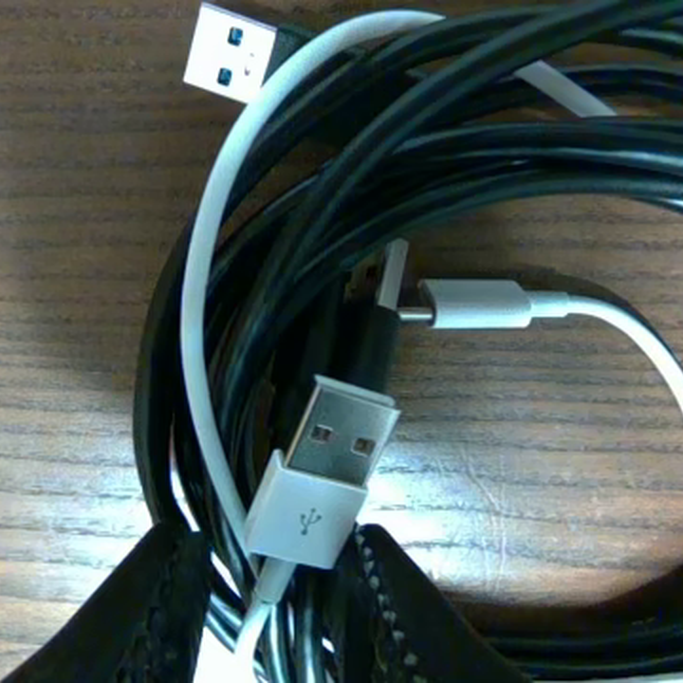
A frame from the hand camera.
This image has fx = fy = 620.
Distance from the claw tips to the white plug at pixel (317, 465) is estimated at 0.02 m.
